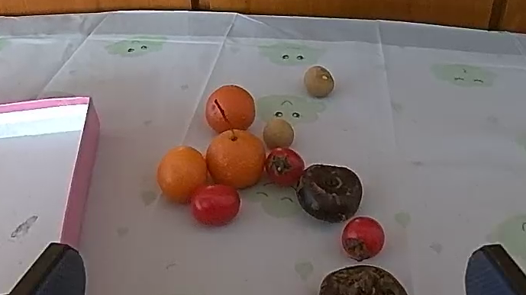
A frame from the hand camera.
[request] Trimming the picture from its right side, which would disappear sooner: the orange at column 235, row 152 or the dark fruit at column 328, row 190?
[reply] the dark fruit
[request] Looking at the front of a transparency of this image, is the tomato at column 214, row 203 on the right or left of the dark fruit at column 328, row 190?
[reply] left
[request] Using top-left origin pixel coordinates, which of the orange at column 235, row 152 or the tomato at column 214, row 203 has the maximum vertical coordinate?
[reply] the tomato
